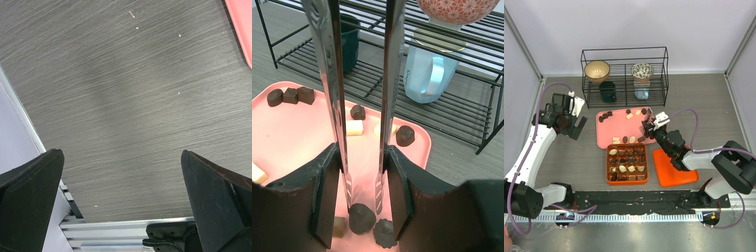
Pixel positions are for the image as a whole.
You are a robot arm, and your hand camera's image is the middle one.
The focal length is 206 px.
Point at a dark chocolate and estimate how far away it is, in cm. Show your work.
Position in the image: (361, 218)
Edge pixels: (349, 219), (375, 219)
Apparent size = 375 − 349 = 26 px
Real size ≈ 3.0 cm
Depth = focal length × real size ÷ apparent size = 206 × 3.0 ÷ 26 = 23.8 cm
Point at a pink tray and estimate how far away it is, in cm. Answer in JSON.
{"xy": [293, 137], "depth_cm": 32.0}
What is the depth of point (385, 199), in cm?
26.5
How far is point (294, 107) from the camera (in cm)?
36.0
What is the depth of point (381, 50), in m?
0.502
